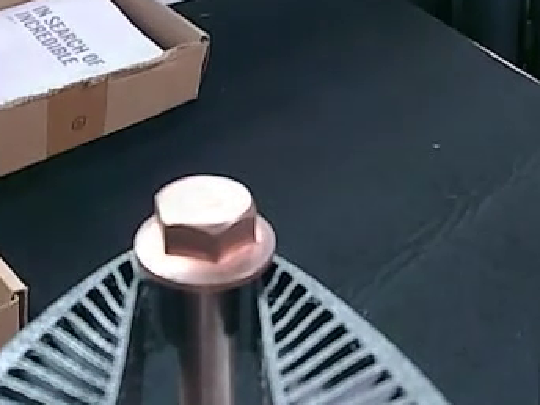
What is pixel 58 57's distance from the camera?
0.433 meters

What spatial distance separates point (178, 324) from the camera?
0.390 feet

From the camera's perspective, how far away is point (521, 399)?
401mm

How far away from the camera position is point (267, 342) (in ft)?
0.340

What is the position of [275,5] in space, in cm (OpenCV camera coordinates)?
(0.5, -18.5, 66.0)

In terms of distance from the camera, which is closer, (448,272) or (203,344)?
(203,344)

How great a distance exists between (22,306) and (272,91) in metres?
0.283

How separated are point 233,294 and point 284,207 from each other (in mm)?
345

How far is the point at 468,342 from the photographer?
420 mm

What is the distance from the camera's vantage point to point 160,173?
0.449 meters

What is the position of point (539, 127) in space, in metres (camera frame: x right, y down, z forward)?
(0.236, -0.066, 0.626)

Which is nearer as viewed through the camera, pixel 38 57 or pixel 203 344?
pixel 203 344

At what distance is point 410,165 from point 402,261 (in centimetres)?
10.3

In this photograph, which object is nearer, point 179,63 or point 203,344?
point 203,344

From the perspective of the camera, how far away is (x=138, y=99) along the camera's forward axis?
1.521 feet

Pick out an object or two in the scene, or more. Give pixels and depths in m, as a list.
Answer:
- copper bolt (203, 328): 0.119 m
- printed booklet (35, 44): 0.436 m

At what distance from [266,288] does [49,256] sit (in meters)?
0.286

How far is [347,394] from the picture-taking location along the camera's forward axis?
0.308 feet
